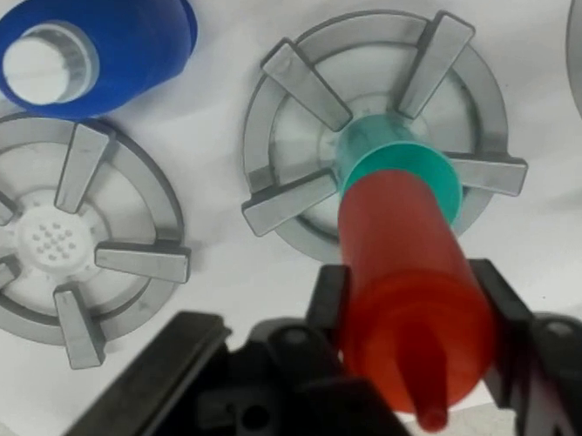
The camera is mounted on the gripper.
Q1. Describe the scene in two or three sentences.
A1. A dark gripper holds a red object with a pointed tip over a teal, cup-like object. Round grey frames with spoke-like bars sit on a white surface. A blue bottle with a white cap is at the top left.

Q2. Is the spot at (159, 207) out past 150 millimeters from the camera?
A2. Yes

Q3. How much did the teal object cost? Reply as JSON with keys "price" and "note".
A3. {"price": null, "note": "The price can't be told from the photo."}

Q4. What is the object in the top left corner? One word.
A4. Bottle

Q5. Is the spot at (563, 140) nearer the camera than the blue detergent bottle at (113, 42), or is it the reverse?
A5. blue detergent bottle at (113, 42)

